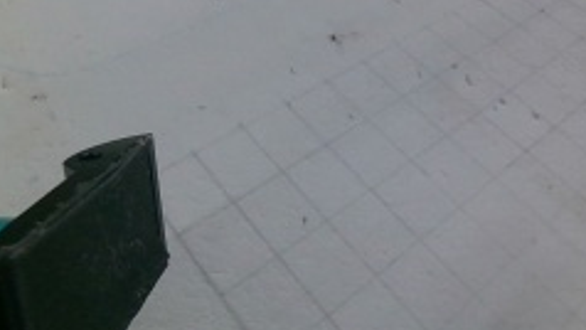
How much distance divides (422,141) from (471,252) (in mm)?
46

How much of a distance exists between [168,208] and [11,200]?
0.154 ft

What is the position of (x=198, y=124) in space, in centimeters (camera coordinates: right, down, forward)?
(-3.3, -1.5, 19.5)

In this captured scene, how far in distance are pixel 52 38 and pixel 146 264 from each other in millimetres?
159

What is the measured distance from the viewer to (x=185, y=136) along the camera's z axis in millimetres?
191

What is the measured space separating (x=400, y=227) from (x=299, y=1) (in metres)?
0.118

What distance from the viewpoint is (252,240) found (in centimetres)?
16.9

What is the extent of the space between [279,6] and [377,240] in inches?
4.70

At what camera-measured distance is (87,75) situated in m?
0.206

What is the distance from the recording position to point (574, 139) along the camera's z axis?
0.646ft

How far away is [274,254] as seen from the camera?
0.544ft

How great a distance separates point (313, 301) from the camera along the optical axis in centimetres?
15.8

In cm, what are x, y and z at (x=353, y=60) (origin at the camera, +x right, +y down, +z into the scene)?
(2.5, -4.3, 21.7)

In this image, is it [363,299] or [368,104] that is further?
[368,104]

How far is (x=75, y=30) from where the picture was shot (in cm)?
22.0

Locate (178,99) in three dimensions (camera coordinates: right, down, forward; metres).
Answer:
(-0.041, -0.024, 0.201)

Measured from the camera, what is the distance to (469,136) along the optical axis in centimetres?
19.5

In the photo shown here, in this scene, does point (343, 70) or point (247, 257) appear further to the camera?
point (343, 70)

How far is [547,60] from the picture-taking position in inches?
8.76

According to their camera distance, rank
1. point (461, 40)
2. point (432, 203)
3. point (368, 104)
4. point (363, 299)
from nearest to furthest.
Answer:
1. point (363, 299)
2. point (432, 203)
3. point (368, 104)
4. point (461, 40)

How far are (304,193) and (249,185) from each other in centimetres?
1.8

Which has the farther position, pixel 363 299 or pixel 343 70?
pixel 343 70

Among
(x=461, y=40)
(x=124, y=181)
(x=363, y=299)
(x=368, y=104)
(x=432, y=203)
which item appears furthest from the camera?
(x=461, y=40)
